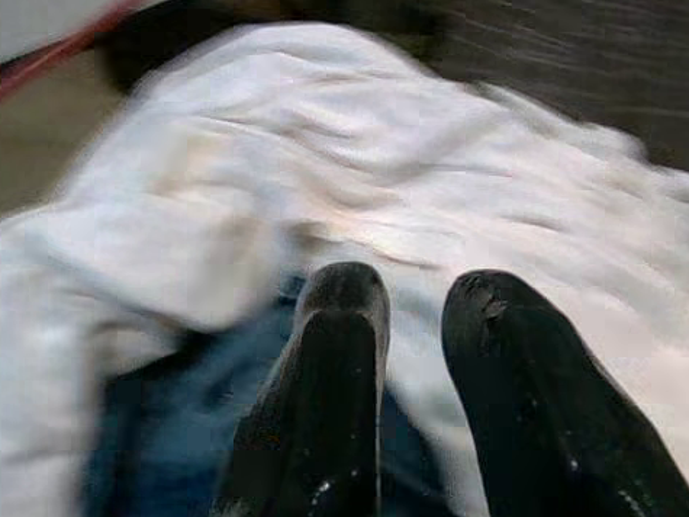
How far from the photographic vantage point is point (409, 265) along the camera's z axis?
0.235 m

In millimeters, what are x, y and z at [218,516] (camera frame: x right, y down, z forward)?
(-13, 26, 63)

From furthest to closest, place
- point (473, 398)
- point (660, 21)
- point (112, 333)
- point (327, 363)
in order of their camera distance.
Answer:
point (660, 21), point (112, 333), point (473, 398), point (327, 363)

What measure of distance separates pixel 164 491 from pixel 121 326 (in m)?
0.062

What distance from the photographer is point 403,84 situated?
1.035 ft

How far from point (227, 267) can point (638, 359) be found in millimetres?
164

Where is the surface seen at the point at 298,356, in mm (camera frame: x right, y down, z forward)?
(-6, 12, 72)

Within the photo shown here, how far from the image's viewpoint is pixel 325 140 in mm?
296

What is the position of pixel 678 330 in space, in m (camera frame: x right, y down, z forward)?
(0.139, 0.030, 0.241)

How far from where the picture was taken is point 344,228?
0.837 feet

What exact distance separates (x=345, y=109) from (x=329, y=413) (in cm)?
25.8

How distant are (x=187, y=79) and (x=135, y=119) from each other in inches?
1.57

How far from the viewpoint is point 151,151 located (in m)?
0.272

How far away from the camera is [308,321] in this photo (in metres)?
0.077

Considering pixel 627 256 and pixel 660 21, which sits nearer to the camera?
pixel 627 256

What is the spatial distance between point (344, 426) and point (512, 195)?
0.747 feet

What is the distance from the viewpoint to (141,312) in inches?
8.80

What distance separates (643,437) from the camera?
63 mm

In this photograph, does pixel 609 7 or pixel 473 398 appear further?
pixel 609 7

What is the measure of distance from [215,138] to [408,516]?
18.7cm

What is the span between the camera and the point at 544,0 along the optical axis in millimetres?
484

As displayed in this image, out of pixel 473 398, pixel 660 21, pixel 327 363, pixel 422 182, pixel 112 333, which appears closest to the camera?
pixel 327 363

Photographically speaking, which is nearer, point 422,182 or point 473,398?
point 473,398
